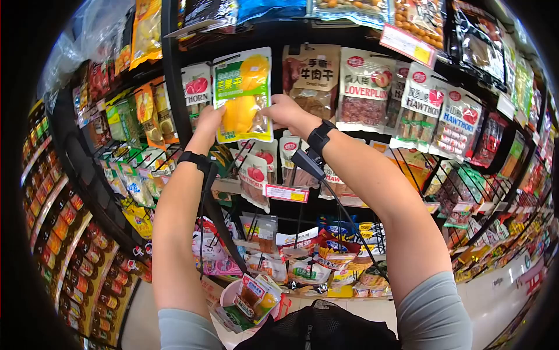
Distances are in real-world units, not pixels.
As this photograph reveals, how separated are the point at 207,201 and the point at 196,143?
259 millimetres

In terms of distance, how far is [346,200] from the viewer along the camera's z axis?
0.39 metres

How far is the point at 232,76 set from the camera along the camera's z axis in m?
0.40

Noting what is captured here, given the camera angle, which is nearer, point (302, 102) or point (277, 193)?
point (277, 193)

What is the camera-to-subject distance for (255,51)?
1.207 feet

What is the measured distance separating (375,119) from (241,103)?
1.226ft

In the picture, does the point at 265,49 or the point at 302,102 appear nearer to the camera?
the point at 265,49

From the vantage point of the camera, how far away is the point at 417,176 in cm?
74.4

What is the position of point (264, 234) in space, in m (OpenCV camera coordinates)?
(-0.132, 0.257, 0.763)

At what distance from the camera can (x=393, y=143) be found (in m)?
0.43

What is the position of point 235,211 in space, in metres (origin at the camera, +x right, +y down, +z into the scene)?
(-0.338, 0.205, 0.991)

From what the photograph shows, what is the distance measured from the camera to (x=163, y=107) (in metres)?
0.46

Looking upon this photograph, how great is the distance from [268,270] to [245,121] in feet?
2.88

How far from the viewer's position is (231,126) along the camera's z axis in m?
0.46

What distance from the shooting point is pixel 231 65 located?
15.50 inches

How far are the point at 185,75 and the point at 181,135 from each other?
0.23 m

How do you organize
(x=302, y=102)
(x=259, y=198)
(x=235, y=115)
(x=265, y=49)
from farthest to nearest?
1. (x=259, y=198)
2. (x=302, y=102)
3. (x=235, y=115)
4. (x=265, y=49)

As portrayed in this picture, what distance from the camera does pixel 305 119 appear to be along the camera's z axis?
31.0 centimetres

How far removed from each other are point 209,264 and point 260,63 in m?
1.45

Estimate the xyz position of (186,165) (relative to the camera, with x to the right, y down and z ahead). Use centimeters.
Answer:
(-20.0, -2.0, 29.1)

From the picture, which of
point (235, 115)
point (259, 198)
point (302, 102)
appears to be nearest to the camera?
point (235, 115)

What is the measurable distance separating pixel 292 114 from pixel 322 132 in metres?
0.07
